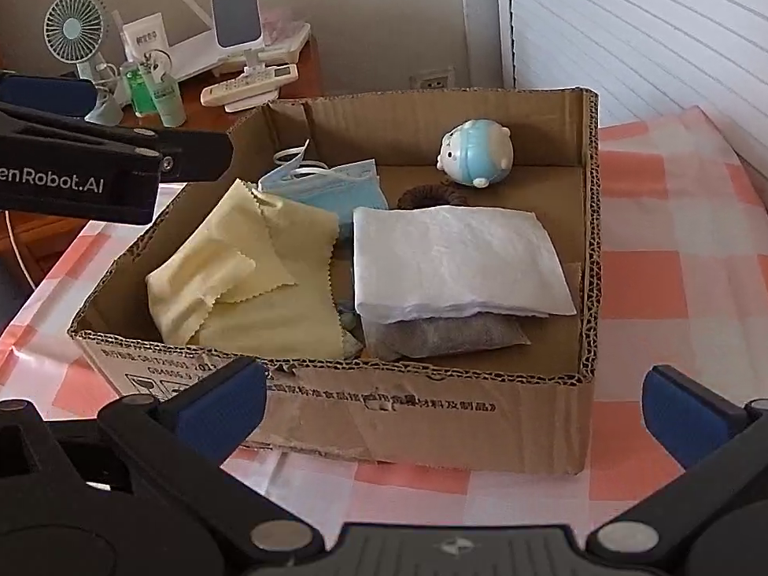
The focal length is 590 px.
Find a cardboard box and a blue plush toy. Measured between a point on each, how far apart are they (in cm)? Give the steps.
Cardboard box: at (398, 415), depth: about 22.9 cm
Blue plush toy: at (477, 156), depth: about 38.1 cm
Gap across the image: about 12.9 cm
Depth gap = 38.1 - 22.9 = 15.2 cm
Total distance = sqrt(gap across the image^2 + depth gap^2) = sqrt(12.9^2 + 15.2^2) = 19.9 cm
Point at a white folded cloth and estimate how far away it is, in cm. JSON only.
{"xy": [453, 258], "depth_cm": 31.7}
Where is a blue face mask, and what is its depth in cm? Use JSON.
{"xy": [335, 183], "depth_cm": 36.6}
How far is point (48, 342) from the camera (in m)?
0.345
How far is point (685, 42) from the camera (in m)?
0.489
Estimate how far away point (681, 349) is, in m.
0.295
